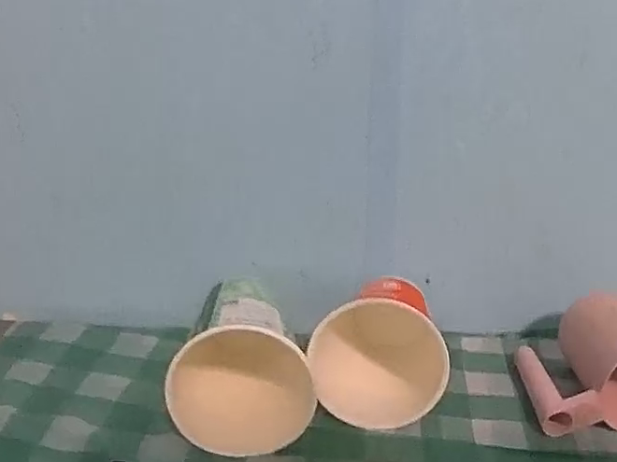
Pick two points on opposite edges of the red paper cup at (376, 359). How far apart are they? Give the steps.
Actual size ~ 9.0 cm
Edge pixels: (349, 302), (407, 425)
Size in the image = sqrt((407 - 349)**2 + (425 - 302)**2) = 136 px
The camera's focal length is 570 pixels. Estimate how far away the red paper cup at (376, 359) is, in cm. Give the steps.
Depth = focal length * actual size / size in the image = 570 * 9.0 / 136 = 37.7 cm
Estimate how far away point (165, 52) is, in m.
0.376
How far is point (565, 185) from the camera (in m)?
0.446
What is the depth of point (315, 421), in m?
0.369
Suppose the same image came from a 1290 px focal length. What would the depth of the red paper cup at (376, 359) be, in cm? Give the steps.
Depth = focal length * actual size / size in the image = 1290 * 9.0 / 136 = 85.4 cm
